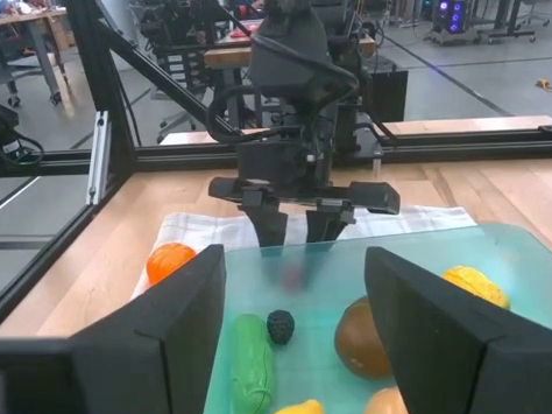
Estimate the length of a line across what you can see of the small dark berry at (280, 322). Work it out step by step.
Actual size ≈ 2.6 cm
Edges: (280, 310), (280, 344)
Apparent size = 344 - 310 = 34 px
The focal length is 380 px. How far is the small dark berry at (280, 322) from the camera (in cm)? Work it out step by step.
Distance from the camera = focal length · actual size / apparent size = 380 · 2.6 / 34 = 29.1 cm
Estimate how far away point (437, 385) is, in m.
0.072
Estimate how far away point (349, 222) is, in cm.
35.0
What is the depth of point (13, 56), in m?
4.482
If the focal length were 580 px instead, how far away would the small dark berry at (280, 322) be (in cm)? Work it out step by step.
Distance from the camera = focal length · actual size / apparent size = 580 · 2.6 / 34 = 44.4 cm
